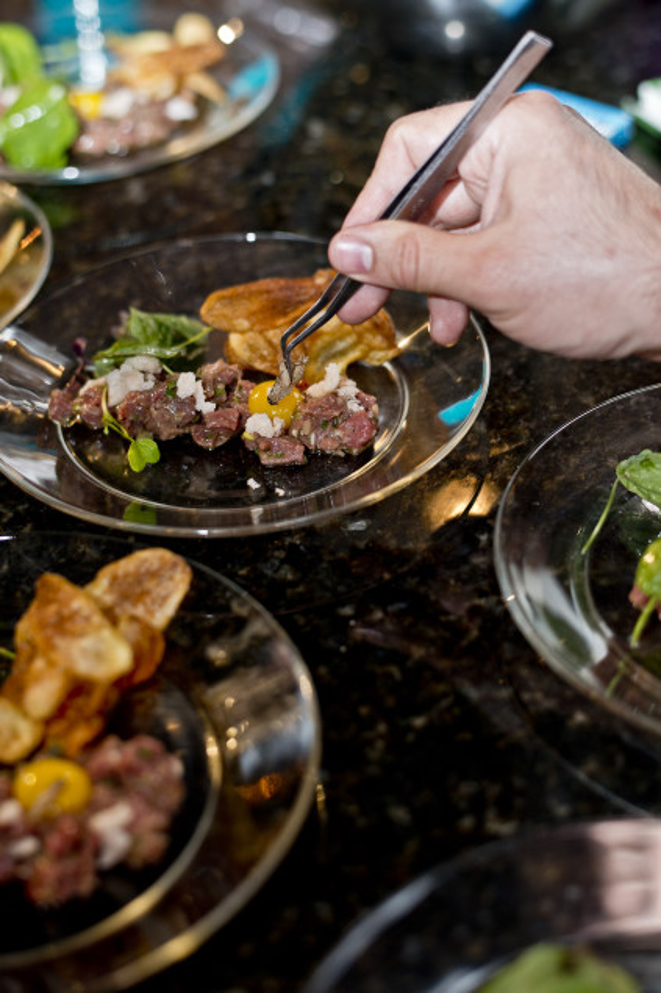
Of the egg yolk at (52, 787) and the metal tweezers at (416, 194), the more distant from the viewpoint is the metal tweezers.
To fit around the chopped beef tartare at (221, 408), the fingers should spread 3 centimetres.
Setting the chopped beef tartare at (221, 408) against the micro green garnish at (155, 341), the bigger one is the chopped beef tartare.
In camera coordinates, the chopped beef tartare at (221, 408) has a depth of 59 centimetres.
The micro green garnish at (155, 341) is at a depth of 61 centimetres.
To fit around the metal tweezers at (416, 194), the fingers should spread 1 centimetre.
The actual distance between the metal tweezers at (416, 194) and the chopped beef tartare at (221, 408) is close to 12 centimetres.
